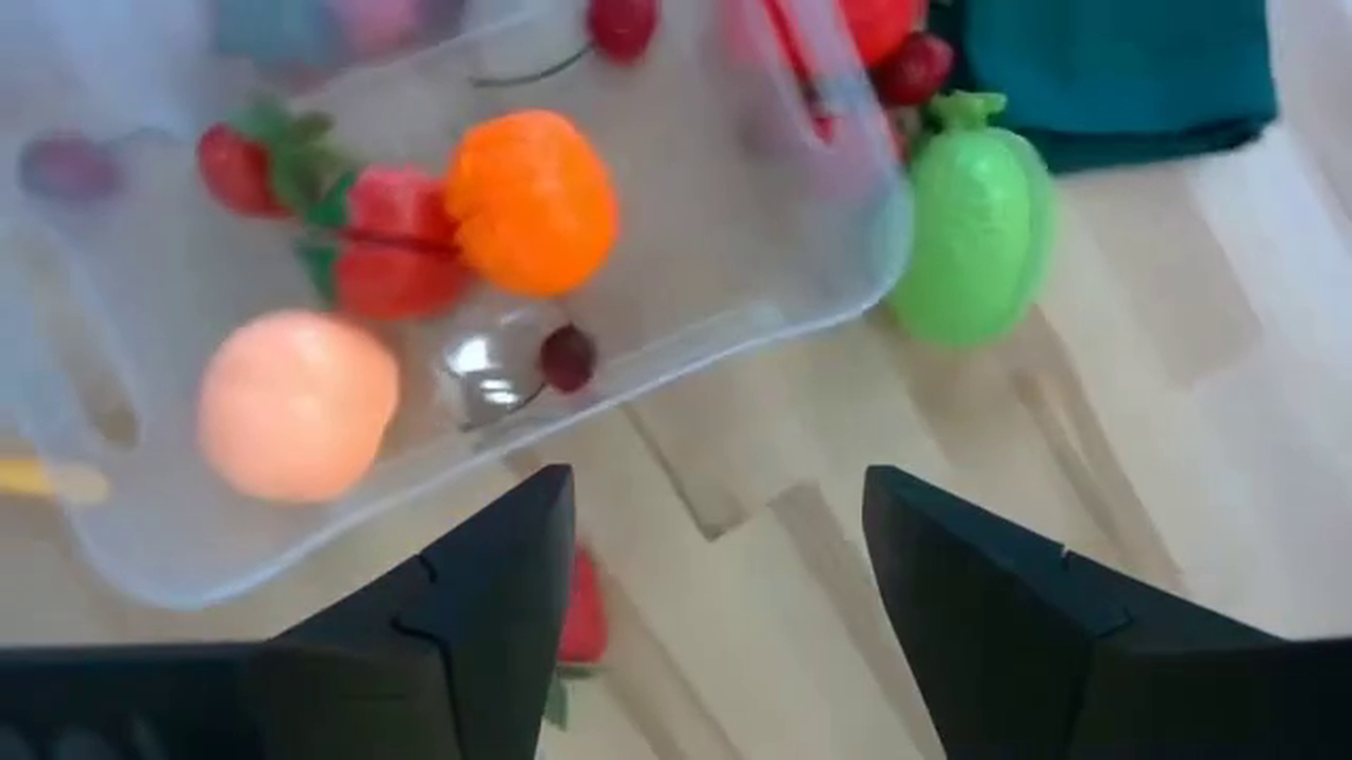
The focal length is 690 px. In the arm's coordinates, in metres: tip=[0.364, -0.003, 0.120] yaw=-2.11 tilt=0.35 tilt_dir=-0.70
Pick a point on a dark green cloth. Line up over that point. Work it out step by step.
Dark green cloth: pixel (1133, 77)
Spot straight below the gripper: (684, 426)
Gap right in the picture: about 0.157 m
Gap up in the picture: about 0.122 m
Picture right, in the arm's axes = (cos(yaw), sin(yaw)) = (cos(-2.11), sin(-2.11)) = (-0.513, -0.858)
Picture up, in the arm's axes = (-sin(yaw), cos(yaw)) = (0.858, -0.513)
Move = gap right * picture right + gap up * picture up = 0.157 * (-0.513, -0.858) + 0.122 * (0.858, -0.513) = (0.024, -0.197) m
Target = tip + move = (0.364, -0.003) + (0.024, -0.197) = (0.388, -0.200) m
Length of the move = sqrt(0.024^2 + (-0.197)^2) = 0.198 m
Already lined up (within 0.02 m)? 0.198 >= 0.02, so no
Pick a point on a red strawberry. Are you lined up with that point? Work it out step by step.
Red strawberry: pixel (584, 640)
Spot straight below the gripper: (684, 426)
Gap right in the picture: about -0.032 m
Gap up in the picture: about -0.063 m
Picture right, in the arm's axes = (cos(yaw), sin(yaw)) = (cos(-2.11), sin(-2.11)) = (-0.513, -0.858)
Picture up, in the arm's axes = (-sin(yaw), cos(yaw)) = (0.858, -0.513)
Move = gap right * picture right + gap up * picture up = -0.032 * (-0.513, -0.858) + (-0.063) * (0.858, -0.513) = (-0.038, 0.060) m
Target = tip + move = (0.364, -0.003) + (-0.038, 0.060) = (0.326, 0.057) m
Length of the move = sqrt((-0.038)^2 + 0.060^2) = 0.071 m
Lined up (within 0.02 m)? 0.071 >= 0.02, so no
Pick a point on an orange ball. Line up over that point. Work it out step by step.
Orange ball: pixel (533, 203)
Spot straight below the gripper: (684, 426)
Gap right in the picture: about -0.044 m
Gap up in the picture: about 0.064 m
Picture right, in the arm's axes = (cos(yaw), sin(yaw)) = (cos(-2.11), sin(-2.11)) = (-0.513, -0.858)
Picture up, in the arm's axes = (-sin(yaw), cos(yaw)) = (0.858, -0.513)
Move = gap right * picture right + gap up * picture up = -0.044 * (-0.513, -0.858) + 0.064 * (0.858, -0.513) = (0.077, 0.005) m
Target = tip + move = (0.364, -0.003) + (0.077, 0.005) = (0.441, 0.002) m
Length of the move = sqrt(0.077^2 + 0.005^2) = 0.077 m
Already lined up (within 0.02 m)? 0.077 >= 0.02, so no
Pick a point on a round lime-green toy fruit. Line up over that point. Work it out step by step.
Round lime-green toy fruit: pixel (964, 294)
Spot straight below the gripper: (684, 426)
Gap right in the picture: about 0.081 m
Gap up in the picture: about 0.042 m
Picture right, in the arm's axes = (cos(yaw), sin(yaw)) = (cos(-2.11), sin(-2.11)) = (-0.513, -0.858)
Picture up, in the arm's axes = (-sin(yaw), cos(yaw)) = (0.858, -0.513)
Move = gap right * picture right + gap up * picture up = 0.081 * (-0.513, -0.858) + 0.042 * (0.858, -0.513) = (-0.006, -0.091) m
Target = tip + move = (0.364, -0.003) + (-0.006, -0.091) = (0.358, -0.094) m
Length of the move = sqrt((-0.006)^2 + (-0.091)^2) = 0.091 m
Already lined up (within 0.02 m)? 0.091 >= 0.02, so no
